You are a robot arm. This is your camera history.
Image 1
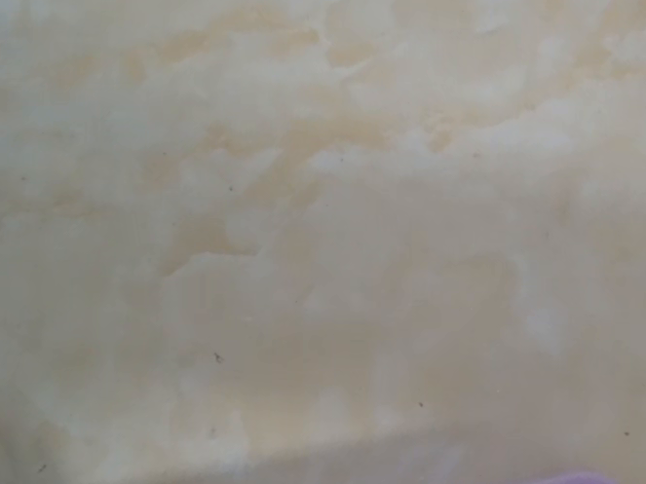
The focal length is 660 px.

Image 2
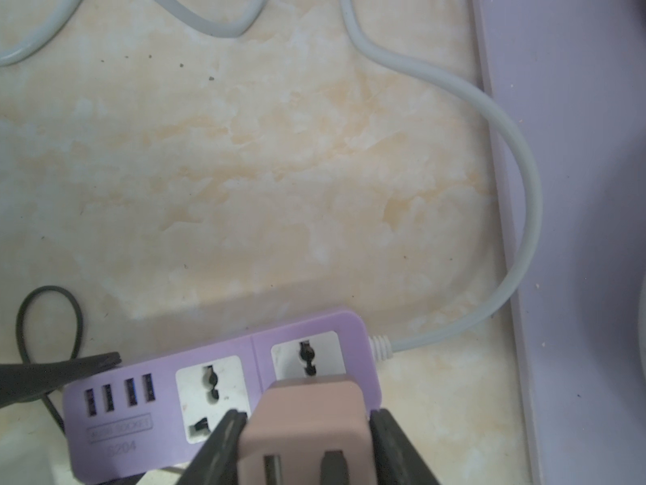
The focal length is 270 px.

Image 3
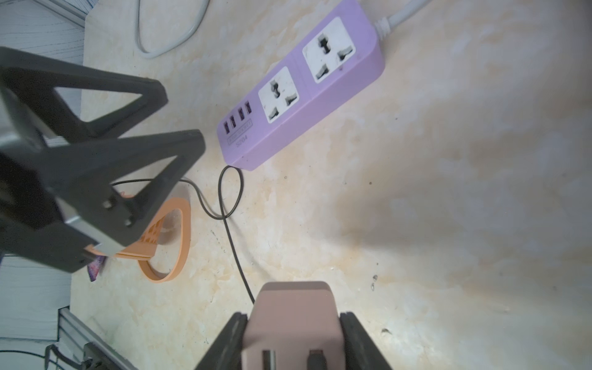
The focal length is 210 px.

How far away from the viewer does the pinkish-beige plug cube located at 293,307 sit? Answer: 89 mm
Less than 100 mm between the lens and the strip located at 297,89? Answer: no
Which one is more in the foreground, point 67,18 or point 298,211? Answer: point 298,211
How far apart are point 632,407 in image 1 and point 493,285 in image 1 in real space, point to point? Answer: 43 mm
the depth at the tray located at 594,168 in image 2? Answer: 172 mm
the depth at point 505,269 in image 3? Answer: 121 mm
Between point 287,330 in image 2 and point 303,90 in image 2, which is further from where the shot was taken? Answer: point 303,90 in image 2
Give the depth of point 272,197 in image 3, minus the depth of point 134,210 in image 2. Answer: 43 mm
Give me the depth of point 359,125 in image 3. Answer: 167 mm
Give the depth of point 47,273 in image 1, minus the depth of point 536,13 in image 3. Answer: 78 mm
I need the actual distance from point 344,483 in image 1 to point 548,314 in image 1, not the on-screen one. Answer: 64 mm
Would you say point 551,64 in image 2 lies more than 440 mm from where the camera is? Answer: no
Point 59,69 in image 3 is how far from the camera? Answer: 118 mm
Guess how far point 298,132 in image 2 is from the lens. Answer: 173 mm
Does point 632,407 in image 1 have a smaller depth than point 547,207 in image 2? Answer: yes
